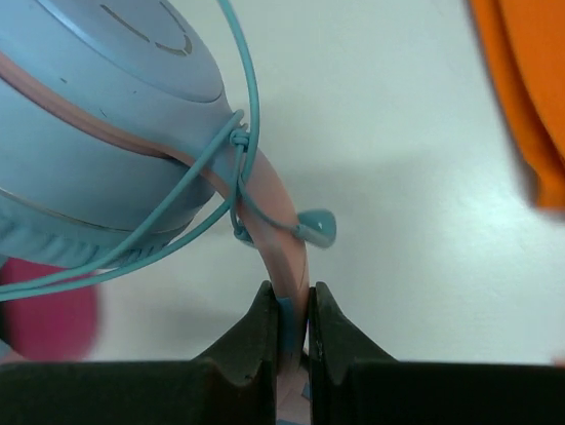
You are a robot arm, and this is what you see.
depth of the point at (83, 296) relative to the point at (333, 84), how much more Relative to the point at (333, 84), the point at (83, 296) is further back by 5.0 cm.
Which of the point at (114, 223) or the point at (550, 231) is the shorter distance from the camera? Of the point at (114, 223) and the point at (550, 231), the shallower in depth is the point at (114, 223).
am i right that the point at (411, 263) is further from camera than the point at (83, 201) yes
